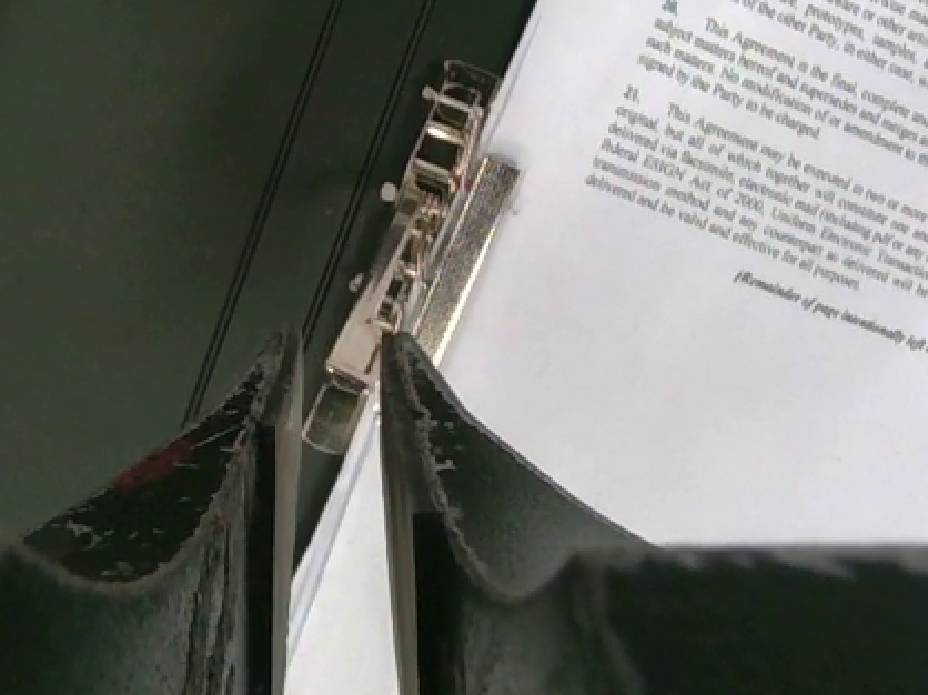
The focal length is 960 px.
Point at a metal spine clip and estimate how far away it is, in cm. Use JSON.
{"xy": [394, 287], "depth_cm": 22.7}
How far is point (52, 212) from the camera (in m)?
0.219
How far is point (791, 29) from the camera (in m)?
0.225
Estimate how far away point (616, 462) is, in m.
0.243
